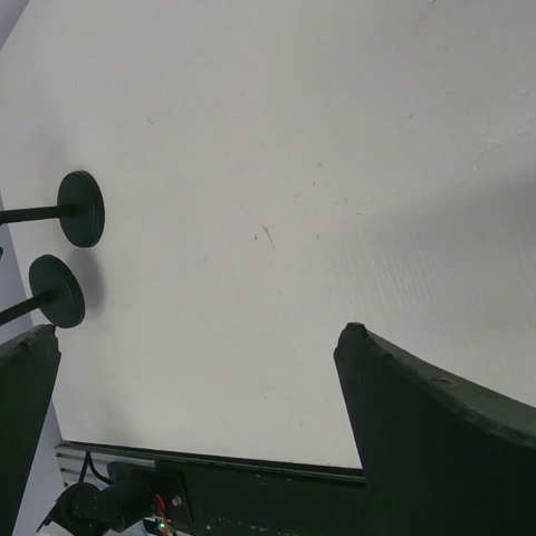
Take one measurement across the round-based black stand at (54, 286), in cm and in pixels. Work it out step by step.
Physical size ≈ 10.8 cm
Edges: (41, 257), (73, 326)
Size in pixels = √((73 − 41)² + (326 − 257)²) = 76 px
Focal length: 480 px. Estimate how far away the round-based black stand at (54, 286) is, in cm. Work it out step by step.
Depth = focal length × physical size ÷ size in pixels = 480 × 10.8 ÷ 76 = 68.2 cm
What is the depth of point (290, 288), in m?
0.458
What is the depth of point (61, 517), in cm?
63.8
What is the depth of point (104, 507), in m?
0.643
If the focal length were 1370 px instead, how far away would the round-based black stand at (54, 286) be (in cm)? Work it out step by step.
Depth = focal length × physical size ÷ size in pixels = 1370 × 10.8 ÷ 76 = 194.7 cm
